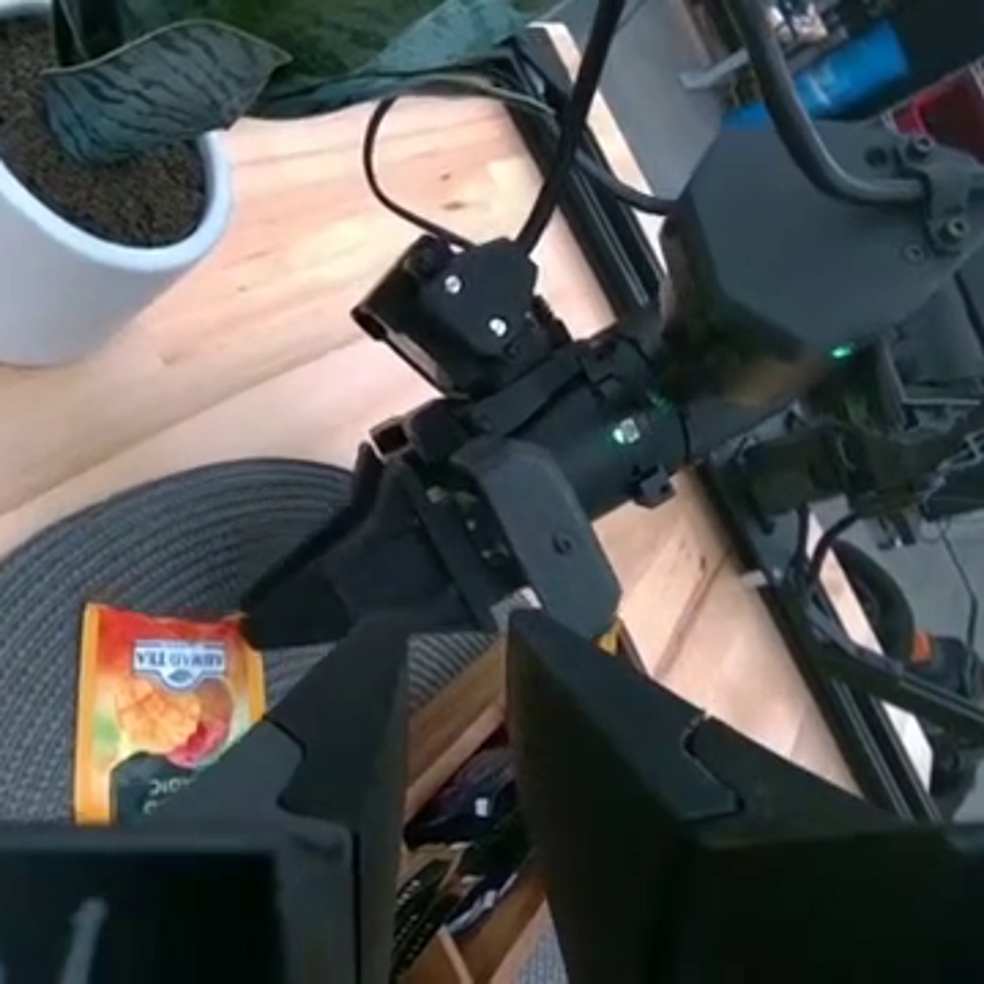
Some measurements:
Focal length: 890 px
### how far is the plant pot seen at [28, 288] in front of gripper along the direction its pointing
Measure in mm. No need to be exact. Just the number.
170

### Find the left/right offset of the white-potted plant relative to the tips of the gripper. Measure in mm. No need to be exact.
left by 104

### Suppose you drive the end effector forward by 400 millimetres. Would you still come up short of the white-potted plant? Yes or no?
No

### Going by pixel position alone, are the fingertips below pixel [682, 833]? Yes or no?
No

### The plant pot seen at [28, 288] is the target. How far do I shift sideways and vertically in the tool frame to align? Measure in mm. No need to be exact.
left by 115, up by 25

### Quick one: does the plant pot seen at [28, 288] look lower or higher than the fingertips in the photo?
Higher

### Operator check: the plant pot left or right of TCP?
left

